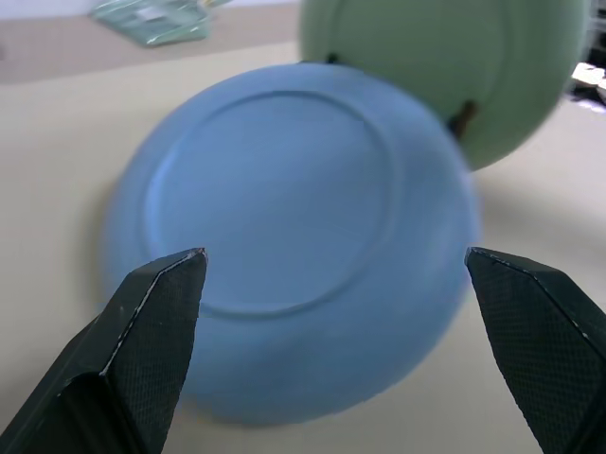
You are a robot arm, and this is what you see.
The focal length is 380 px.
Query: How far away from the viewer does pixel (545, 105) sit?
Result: Pixel (545, 105) sits about 8.0 inches away.
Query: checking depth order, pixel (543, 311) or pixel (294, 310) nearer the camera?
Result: Pixel (543, 311), it seems.
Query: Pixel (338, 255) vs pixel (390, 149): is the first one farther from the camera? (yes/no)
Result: no
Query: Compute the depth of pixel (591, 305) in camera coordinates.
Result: Roughly 2.6 inches from the viewpoint.
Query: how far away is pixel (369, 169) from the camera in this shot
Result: Its depth is about 6.8 inches.
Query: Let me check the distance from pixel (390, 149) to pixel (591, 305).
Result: It's about 4.8 inches.
